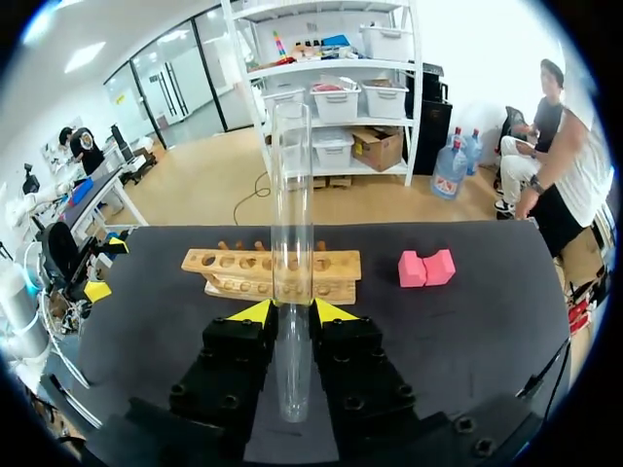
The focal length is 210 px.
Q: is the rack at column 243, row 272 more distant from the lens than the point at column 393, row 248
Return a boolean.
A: false
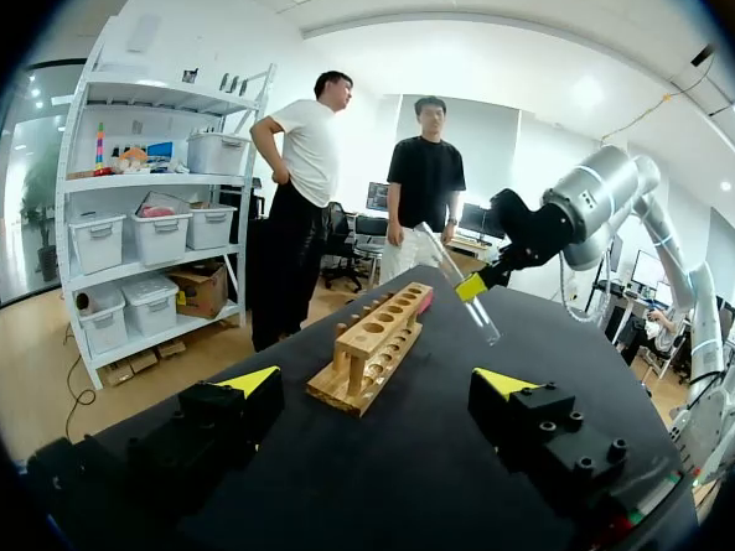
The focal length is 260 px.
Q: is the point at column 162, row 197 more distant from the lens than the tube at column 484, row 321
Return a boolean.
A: true
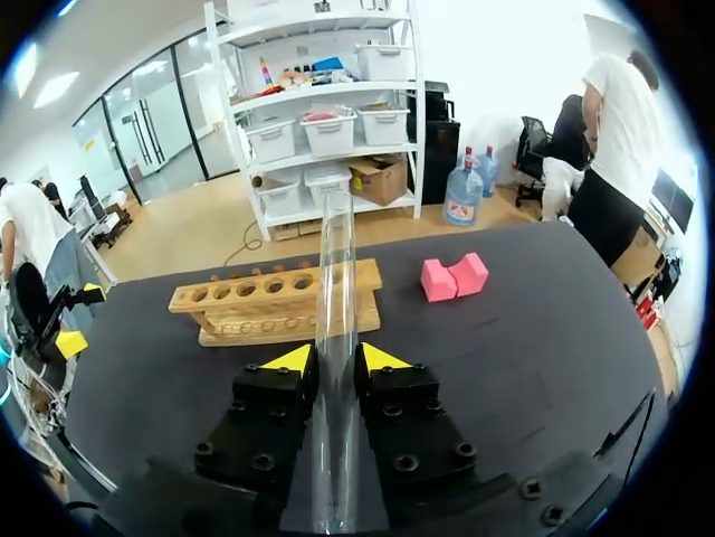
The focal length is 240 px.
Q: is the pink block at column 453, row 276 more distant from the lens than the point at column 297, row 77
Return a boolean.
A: false
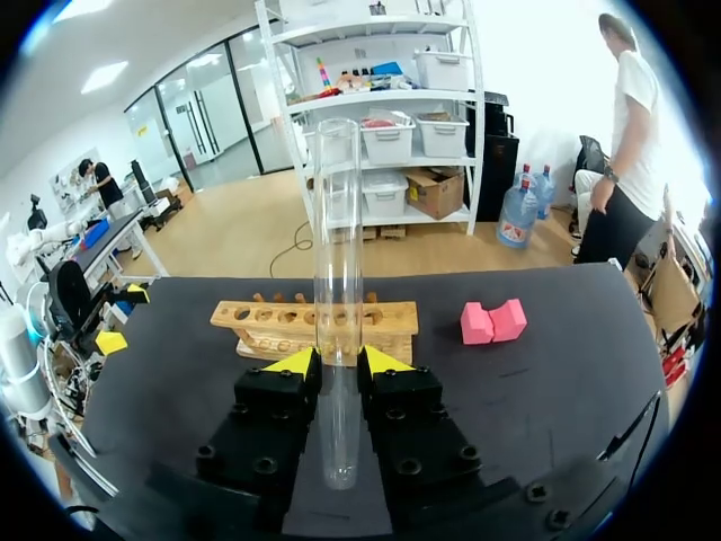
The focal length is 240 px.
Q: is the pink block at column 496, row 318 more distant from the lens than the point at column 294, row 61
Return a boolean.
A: false
